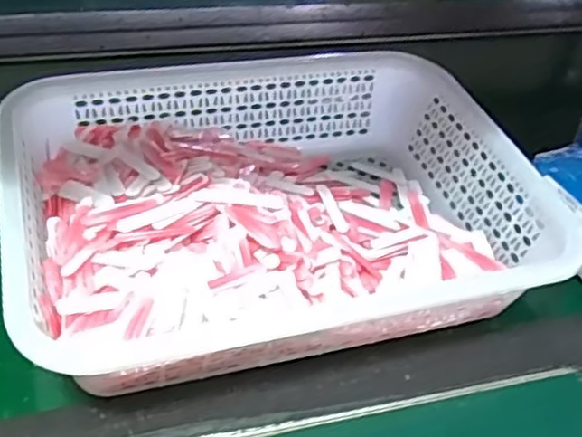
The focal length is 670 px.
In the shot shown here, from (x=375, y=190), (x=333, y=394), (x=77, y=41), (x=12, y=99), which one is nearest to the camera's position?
(x=333, y=394)

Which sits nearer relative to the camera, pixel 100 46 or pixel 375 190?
pixel 375 190

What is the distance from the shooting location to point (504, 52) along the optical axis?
2.27m

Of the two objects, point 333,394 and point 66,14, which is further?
point 66,14

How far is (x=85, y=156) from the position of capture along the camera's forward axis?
0.50 metres

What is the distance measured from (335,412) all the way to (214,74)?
0.28 metres

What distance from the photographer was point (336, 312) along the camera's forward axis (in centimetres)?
43.3

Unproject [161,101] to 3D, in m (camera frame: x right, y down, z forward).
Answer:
(-0.104, -0.094, 0.537)

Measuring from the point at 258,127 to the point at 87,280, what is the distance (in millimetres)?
225

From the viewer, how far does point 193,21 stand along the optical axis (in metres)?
0.75

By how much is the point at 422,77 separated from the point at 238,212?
0.23m

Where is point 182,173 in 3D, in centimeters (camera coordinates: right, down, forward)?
(-7.8, -3.2, 47.6)

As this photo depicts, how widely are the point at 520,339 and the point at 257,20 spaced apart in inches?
18.73

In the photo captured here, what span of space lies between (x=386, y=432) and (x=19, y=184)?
0.902ft

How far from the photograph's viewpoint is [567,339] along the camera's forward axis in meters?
0.48

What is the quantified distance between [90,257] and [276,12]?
46.5cm

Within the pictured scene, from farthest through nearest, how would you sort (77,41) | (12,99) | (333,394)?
(77,41)
(12,99)
(333,394)

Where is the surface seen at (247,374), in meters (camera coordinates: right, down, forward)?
(-0.028, 0.098, 0.426)

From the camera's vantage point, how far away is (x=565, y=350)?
47.3 cm

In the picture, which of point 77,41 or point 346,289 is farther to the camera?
point 77,41

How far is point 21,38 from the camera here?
0.68 meters

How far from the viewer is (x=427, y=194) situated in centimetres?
57.9

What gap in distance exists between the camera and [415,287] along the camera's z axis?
478mm
